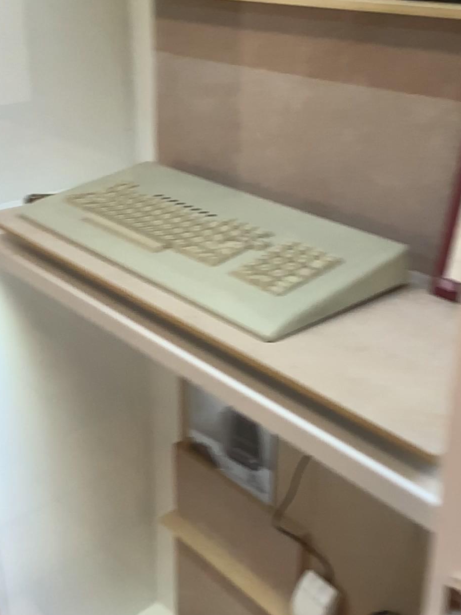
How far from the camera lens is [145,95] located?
1.27 meters

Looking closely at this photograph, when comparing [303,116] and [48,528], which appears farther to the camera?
[48,528]

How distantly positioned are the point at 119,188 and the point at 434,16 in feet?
1.57

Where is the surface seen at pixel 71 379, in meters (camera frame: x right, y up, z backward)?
(-0.24, -0.11, -1.20)

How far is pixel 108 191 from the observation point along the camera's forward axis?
40.7 inches

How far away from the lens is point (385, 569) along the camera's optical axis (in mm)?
1180

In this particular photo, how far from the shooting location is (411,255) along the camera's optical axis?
899 mm

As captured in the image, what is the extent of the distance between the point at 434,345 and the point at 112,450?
79cm

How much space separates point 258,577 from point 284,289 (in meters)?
0.32

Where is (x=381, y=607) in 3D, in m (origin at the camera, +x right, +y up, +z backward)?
(0.22, -0.43, -1.19)

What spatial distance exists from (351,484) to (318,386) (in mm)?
298

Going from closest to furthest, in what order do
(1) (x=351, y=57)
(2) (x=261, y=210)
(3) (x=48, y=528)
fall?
1. (1) (x=351, y=57)
2. (2) (x=261, y=210)
3. (3) (x=48, y=528)

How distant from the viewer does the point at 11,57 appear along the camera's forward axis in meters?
1.16

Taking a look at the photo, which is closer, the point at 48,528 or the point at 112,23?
the point at 112,23

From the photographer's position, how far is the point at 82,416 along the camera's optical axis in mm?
1311

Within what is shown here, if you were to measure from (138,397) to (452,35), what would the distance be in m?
0.52

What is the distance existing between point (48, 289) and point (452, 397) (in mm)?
547

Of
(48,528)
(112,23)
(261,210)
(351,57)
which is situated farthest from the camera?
(48,528)

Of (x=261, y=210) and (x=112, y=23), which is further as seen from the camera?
(x=112, y=23)

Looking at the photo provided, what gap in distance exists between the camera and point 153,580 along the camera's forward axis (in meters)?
1.59

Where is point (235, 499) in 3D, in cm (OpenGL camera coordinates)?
(1, -26, -111)

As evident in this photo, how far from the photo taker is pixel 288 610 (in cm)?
81

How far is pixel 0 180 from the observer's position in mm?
1204
